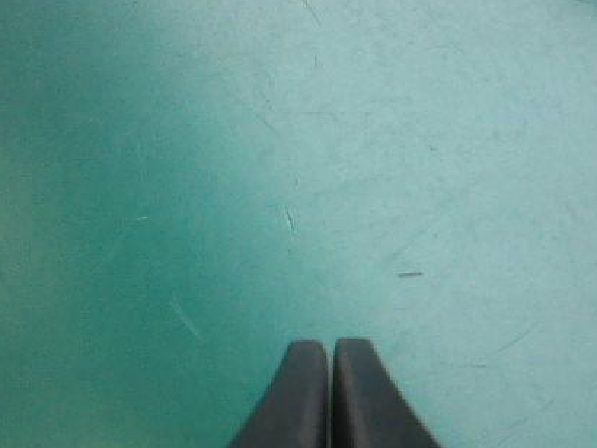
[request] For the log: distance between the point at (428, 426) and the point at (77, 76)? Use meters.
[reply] Approx. 0.200 metres.
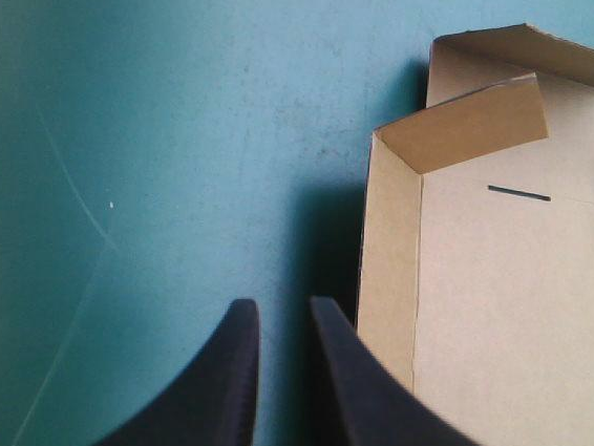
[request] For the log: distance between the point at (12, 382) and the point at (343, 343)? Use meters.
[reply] Approx. 0.264 metres.
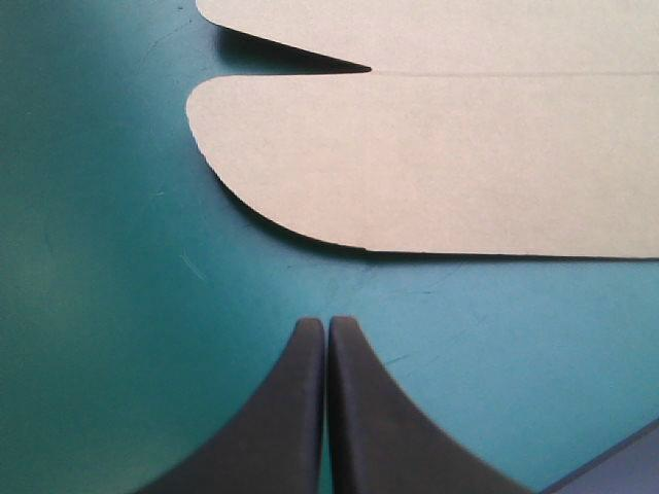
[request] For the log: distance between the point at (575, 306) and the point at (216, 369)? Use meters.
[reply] Approx. 0.154 metres.
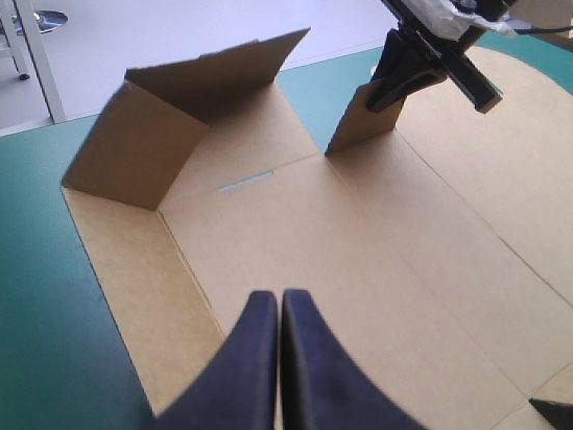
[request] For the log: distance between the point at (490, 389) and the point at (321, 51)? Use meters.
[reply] Approx. 2.078 metres.
